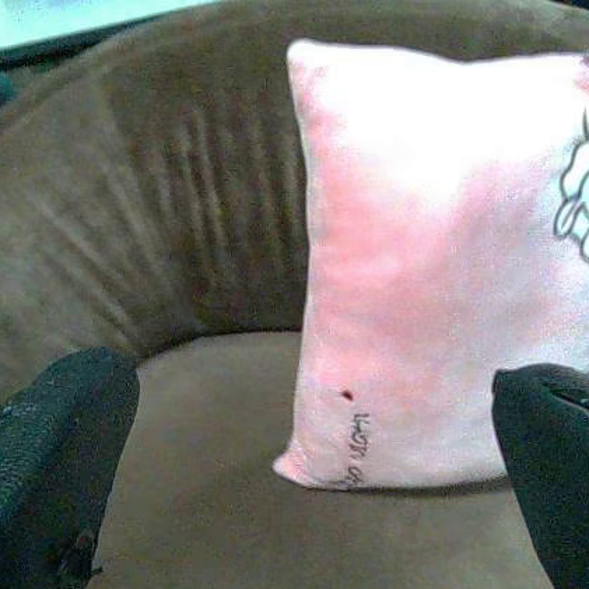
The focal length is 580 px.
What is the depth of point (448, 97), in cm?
36.7
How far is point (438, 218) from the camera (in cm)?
37.2
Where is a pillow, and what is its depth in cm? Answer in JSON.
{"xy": [441, 279], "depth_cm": 39.0}
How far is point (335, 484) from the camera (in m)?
0.53
